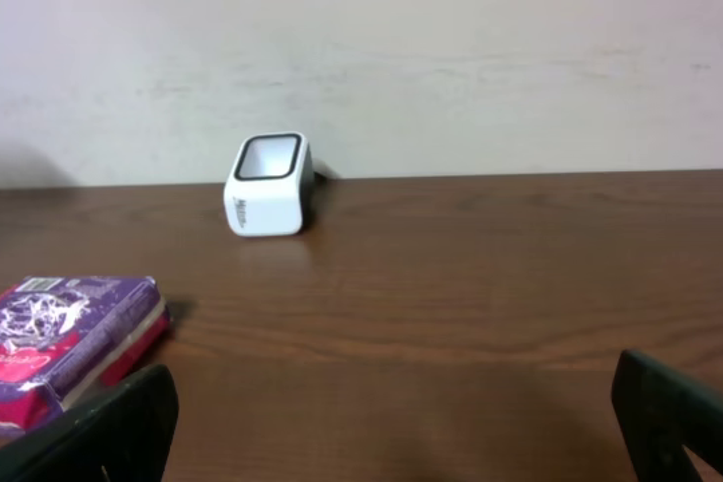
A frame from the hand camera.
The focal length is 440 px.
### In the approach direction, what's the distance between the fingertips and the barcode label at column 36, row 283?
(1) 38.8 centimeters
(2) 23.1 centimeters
(2) 23.1 centimeters

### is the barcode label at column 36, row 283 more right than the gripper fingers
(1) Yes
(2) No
(2) No

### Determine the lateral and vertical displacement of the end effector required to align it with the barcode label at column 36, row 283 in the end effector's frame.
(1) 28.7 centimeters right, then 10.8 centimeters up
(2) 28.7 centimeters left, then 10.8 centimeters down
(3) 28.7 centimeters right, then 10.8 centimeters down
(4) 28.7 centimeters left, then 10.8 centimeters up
(2) 28.7 centimeters left, then 10.8 centimeters down

